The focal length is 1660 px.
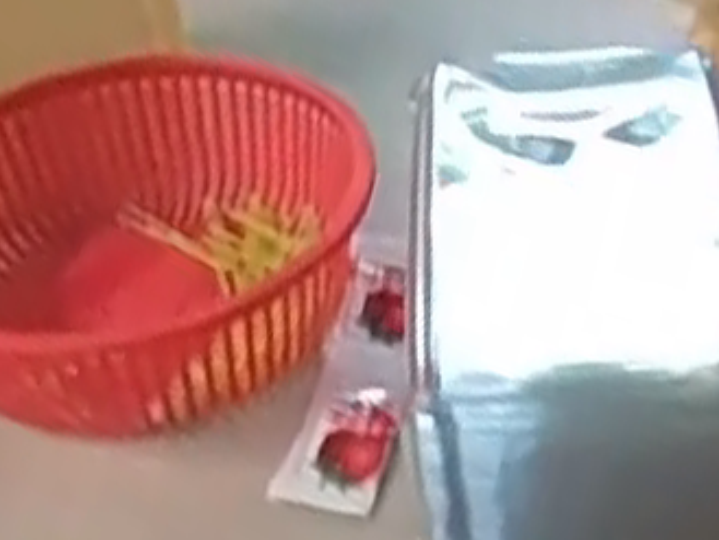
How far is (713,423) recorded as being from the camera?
31.9 cm

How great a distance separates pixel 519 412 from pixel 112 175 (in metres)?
0.237

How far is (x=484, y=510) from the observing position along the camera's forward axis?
34.0 centimetres

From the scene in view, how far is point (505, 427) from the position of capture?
0.325m

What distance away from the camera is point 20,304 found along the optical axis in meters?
0.465

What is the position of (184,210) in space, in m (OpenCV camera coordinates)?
(-0.055, -0.019, 0.525)

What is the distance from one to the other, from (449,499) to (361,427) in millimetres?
79

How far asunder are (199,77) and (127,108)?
1.00 inches

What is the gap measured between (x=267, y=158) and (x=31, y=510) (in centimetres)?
14.9

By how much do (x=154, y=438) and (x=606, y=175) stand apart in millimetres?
144

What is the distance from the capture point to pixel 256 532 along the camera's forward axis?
1.318ft

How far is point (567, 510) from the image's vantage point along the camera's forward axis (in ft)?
1.102

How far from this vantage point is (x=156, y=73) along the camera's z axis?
0.513 meters

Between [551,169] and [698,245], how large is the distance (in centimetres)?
4.6

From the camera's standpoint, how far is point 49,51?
52.0 cm

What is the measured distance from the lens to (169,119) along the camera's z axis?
20.54 inches

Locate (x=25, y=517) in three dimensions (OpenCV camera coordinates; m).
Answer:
(-0.081, 0.060, 0.403)

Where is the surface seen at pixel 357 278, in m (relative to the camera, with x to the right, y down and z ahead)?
(-0.001, 0.002, 0.474)
